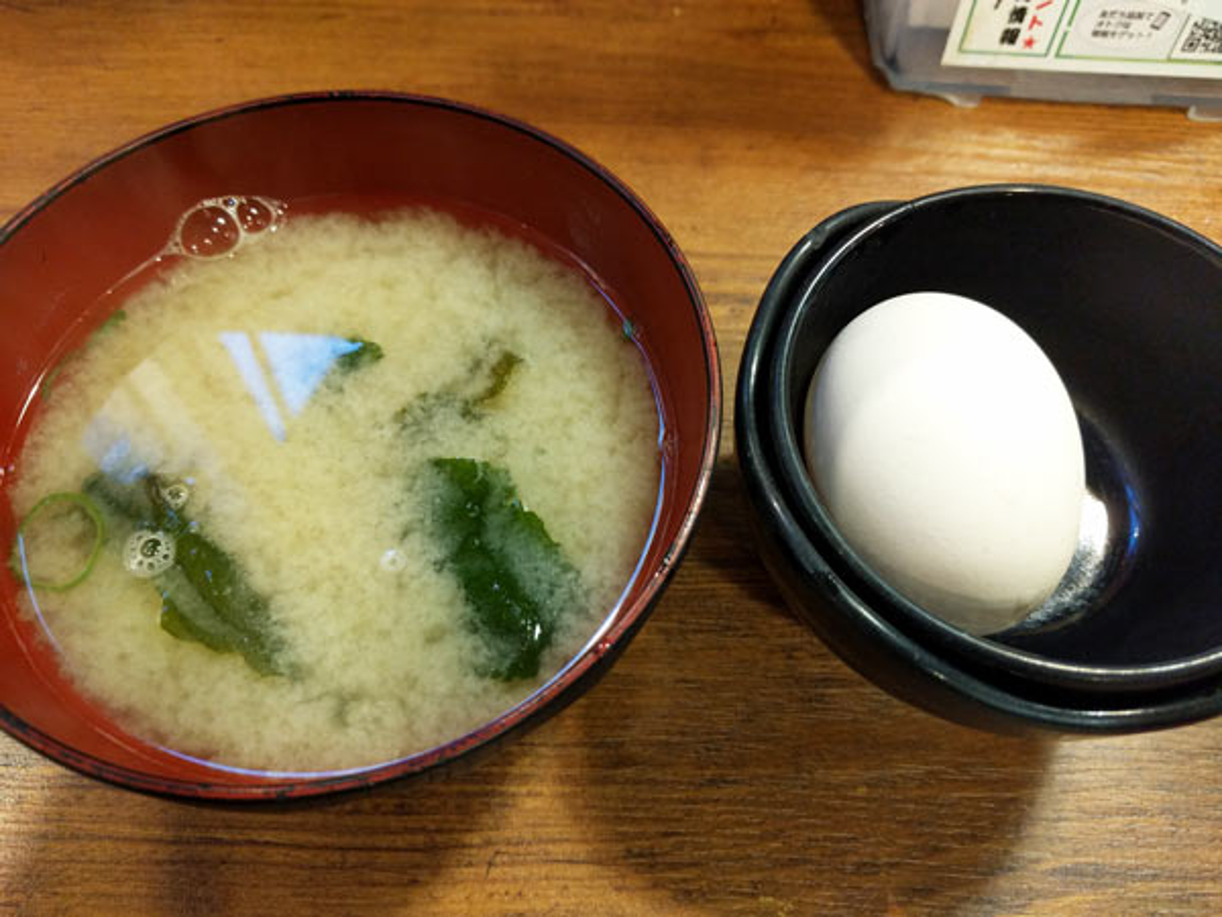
Q1. I'd like to know which is nearer the camera: the white egg at (948, 457) or the surface at (286, 178).
[A] the white egg at (948, 457)
[B] the surface at (286, 178)
A1. [A]

Q2. What distance is the miso soup from the camera at?
[A] 143 mm
[B] 228 mm
[C] 584 mm
[D] 365 mm
A2. [B]

Q3. How much distance separates the camera from the wakame seaweed piece at (500, 565)?
[A] 221 mm
[B] 149 mm
A3. [A]

